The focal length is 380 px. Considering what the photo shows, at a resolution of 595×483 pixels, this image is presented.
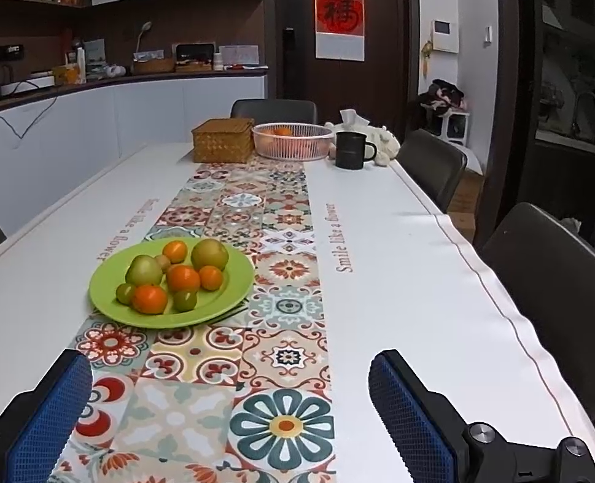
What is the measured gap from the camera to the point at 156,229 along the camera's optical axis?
0.639m

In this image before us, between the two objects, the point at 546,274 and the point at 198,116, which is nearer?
the point at 546,274

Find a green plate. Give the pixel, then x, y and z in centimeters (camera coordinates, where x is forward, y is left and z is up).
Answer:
(108, 298), at (42.3, 23.1, -7.2)

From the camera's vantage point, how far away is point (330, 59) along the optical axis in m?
2.309

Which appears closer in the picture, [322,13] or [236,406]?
[236,406]

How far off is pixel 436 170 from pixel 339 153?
27.8cm

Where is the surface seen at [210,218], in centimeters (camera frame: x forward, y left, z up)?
(69.3, 16.1, 4.3)

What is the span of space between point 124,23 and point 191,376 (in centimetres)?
242.3

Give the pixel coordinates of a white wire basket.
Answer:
[294,140]

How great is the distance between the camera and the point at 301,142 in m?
1.070

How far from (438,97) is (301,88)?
2.965 ft

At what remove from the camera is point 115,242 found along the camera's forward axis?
587 millimetres

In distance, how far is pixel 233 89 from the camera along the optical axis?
6.429 ft

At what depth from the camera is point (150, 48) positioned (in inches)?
80.33

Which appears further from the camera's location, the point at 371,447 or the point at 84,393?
the point at 371,447

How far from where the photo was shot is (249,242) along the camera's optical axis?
2.009 ft

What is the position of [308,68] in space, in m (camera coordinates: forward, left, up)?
(2.330, -0.107, 1.140)

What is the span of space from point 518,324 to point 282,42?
2.316 meters

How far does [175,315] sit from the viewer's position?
0.410m
